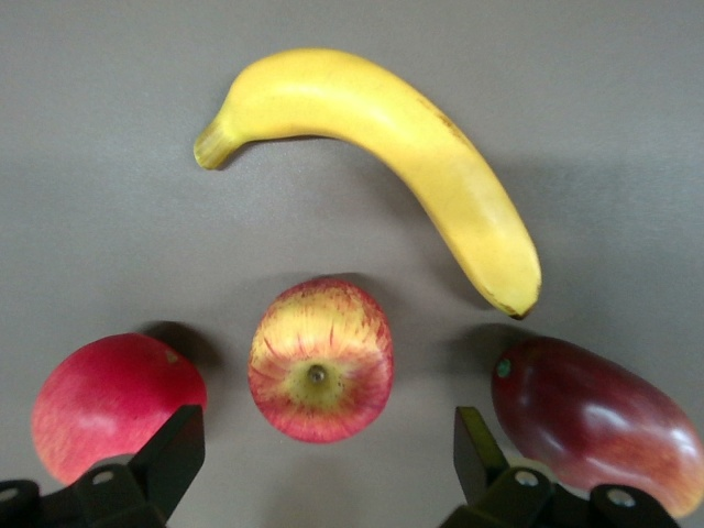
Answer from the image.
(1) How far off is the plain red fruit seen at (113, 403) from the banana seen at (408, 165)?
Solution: 17.2 cm
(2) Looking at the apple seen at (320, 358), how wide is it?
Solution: 6.4 cm
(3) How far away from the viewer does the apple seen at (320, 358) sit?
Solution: 18.3 cm
